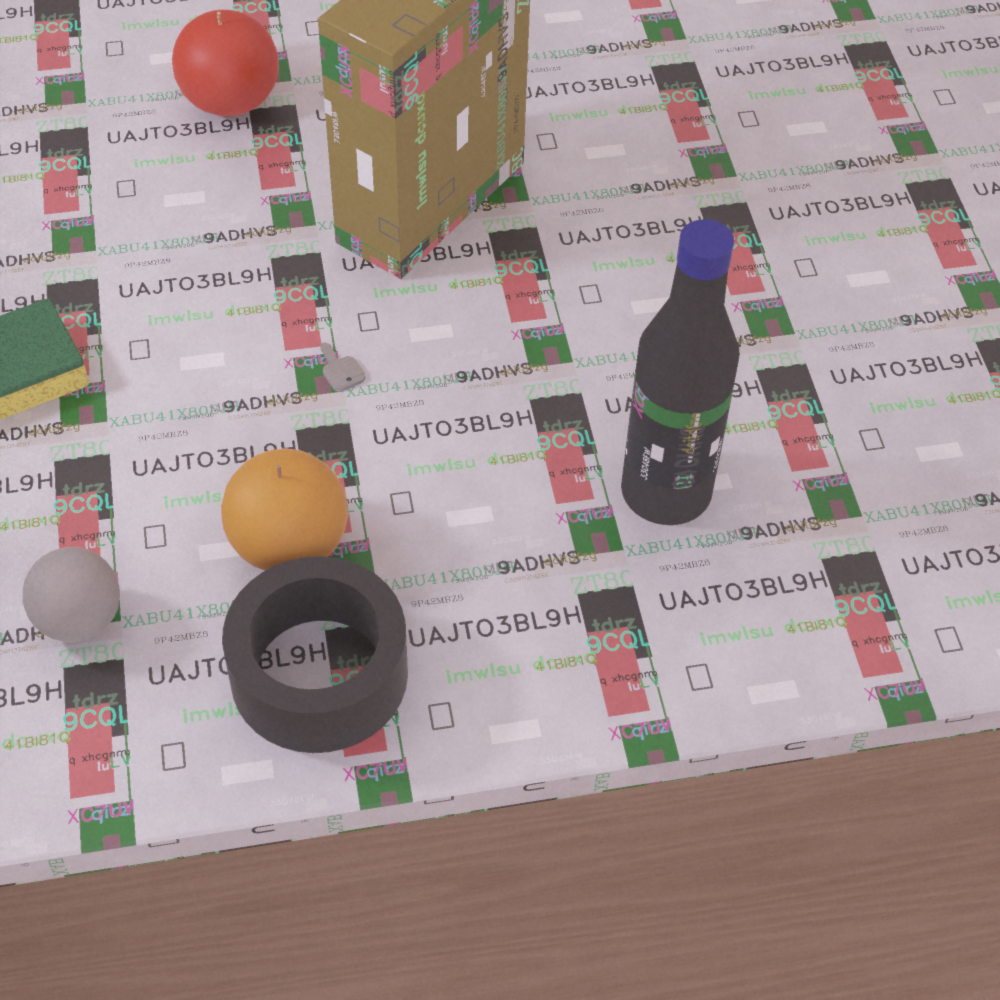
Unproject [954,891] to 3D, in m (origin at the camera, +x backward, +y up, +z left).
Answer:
(-1.909, -0.421, -0.489)

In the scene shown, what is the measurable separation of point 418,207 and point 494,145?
0.090 meters

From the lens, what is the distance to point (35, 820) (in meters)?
1.013

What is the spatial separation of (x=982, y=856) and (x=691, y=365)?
3.625ft

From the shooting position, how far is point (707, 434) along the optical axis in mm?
1072

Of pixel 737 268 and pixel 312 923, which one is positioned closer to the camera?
pixel 737 268

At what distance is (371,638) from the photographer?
1082mm

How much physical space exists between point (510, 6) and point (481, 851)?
1.023 metres

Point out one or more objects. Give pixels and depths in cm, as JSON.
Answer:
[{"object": "ball", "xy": [71, 594], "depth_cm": 104.1}]

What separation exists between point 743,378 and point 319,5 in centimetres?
49.9

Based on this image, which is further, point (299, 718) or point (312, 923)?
point (312, 923)

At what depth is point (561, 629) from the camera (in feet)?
3.593

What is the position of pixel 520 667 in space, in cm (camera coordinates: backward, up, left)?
(-107.9, -10.2, -1.2)

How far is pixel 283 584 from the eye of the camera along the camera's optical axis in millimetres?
1053

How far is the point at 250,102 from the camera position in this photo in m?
1.330

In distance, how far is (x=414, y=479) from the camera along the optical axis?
116.0 cm

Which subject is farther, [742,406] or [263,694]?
[742,406]

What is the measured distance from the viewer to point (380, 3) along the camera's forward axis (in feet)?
3.702
